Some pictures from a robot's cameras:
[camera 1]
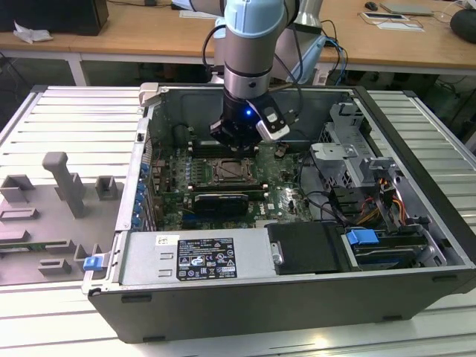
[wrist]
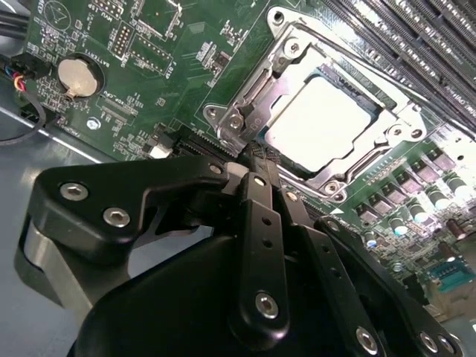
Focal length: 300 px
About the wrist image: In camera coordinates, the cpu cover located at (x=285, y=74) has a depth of 136 mm.
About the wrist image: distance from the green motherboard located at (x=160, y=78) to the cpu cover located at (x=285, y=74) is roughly 63 mm
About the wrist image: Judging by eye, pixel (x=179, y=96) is 155 mm from the camera.
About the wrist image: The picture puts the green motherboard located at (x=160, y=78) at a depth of 150 mm.
